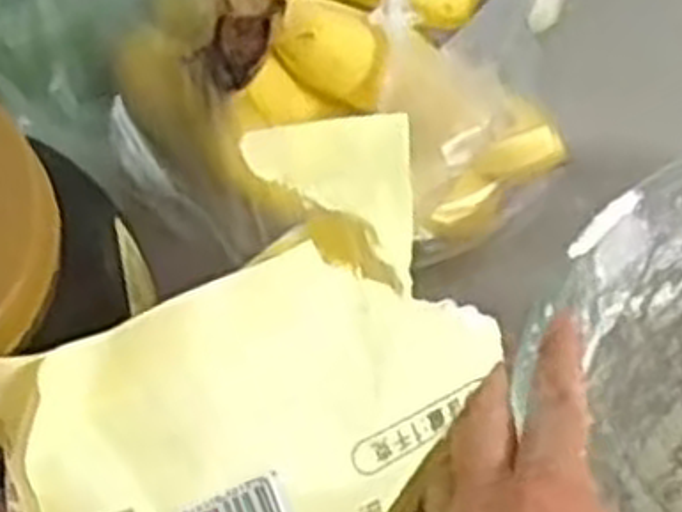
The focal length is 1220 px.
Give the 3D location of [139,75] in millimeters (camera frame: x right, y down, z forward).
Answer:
(-79, -70, 480)

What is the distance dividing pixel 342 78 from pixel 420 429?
192mm

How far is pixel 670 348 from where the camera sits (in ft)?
1.737

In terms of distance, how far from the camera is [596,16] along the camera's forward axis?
71.1 centimetres

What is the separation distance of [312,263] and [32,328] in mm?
85

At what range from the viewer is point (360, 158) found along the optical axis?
347mm

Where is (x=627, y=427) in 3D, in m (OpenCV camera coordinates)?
(0.124, 0.074, 0.526)

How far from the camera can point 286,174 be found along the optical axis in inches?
13.71

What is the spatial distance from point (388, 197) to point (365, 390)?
59 mm

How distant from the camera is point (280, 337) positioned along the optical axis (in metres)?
0.359

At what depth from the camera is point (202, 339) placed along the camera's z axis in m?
0.354

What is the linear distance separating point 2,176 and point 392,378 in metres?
0.128

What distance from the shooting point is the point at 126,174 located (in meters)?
0.495

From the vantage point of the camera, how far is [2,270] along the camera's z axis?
0.352 meters

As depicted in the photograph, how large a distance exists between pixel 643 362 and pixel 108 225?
24.2 centimetres

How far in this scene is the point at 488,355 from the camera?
1.203 ft

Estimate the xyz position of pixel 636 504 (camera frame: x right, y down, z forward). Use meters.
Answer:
(0.127, 0.107, 0.522)
